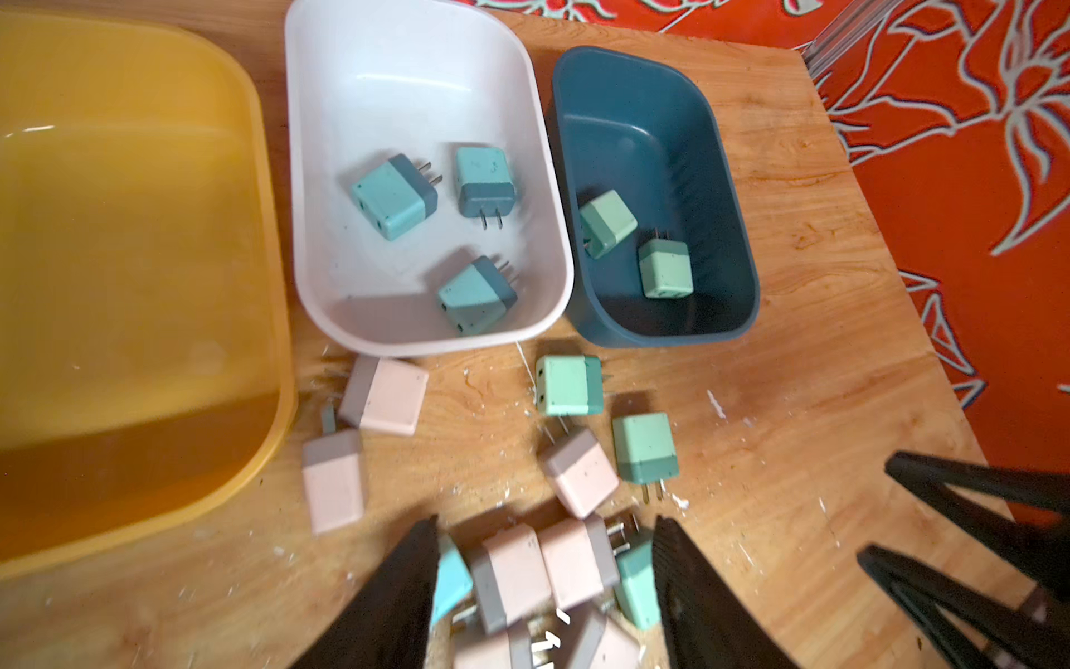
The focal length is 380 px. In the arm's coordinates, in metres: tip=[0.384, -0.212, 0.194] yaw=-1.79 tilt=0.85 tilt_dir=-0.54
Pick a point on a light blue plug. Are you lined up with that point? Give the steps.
Light blue plug: at (455, 579)
Where the gripper would land if it went straight down: (452, 489)
Error right in the picture ≈ 0.000 m
Error up in the picture ≈ -0.041 m
Picture right, in the arm's axes = (cos(yaw), sin(yaw)) = (cos(-1.79), sin(-1.79)) = (-0.217, -0.976)
Picture up, in the arm's axes = (-sin(yaw), cos(yaw)) = (0.976, -0.217)
Move = error right · picture right + error up · picture up = 0.000 · (-0.217, -0.976) + (-0.041) · (0.976, -0.217) = (-0.040, 0.009) m
Target = tip + move = (0.384, -0.212) + (-0.040, 0.009) = (0.344, -0.203) m
Distance to move = √((-0.040)² + 0.009²) = 0.041 m
Lined up (within 0.02 m)? 0.041 ≥ 0.02, so no
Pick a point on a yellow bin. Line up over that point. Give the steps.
Yellow bin: at (146, 368)
Where the gripper would land if it went straight down: (452, 489)
Error right in the picture ≈ -0.178 m
Error up in the picture ≈ 0.065 m
Picture right, in the arm's axes = (cos(yaw), sin(yaw)) = (cos(-1.79), sin(-1.79)) = (-0.217, -0.976)
Picture up, in the arm's axes = (-sin(yaw), cos(yaw)) = (0.976, -0.217)
Move = error right · picture right + error up · picture up = -0.178 · (-0.217, -0.976) + 0.065 · (0.976, -0.217) = (0.102, 0.160) m
Target = tip + move = (0.384, -0.212) + (0.102, 0.160) = (0.486, -0.052) m
Distance to move = √(0.102² + 0.160²) = 0.190 m
Lined up to begin with (within 0.02 m)? 0.190 ≥ 0.02, so no
